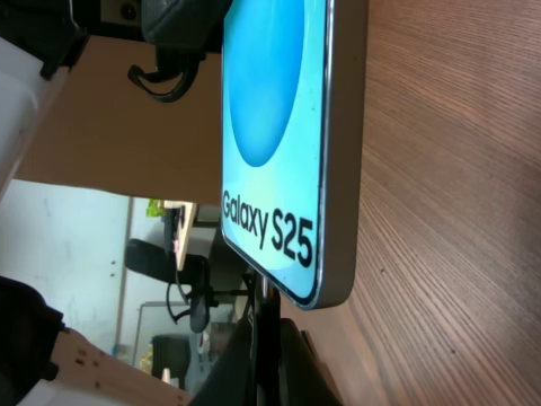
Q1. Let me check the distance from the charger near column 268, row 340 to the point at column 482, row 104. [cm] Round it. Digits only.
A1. 29

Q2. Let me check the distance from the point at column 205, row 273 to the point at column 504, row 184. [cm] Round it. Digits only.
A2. 220

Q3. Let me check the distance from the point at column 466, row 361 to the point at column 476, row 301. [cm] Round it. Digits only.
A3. 5

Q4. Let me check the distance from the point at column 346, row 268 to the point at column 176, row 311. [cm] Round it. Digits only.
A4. 285

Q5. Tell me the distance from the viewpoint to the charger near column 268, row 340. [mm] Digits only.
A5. 85

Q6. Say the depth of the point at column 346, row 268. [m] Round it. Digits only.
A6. 0.06

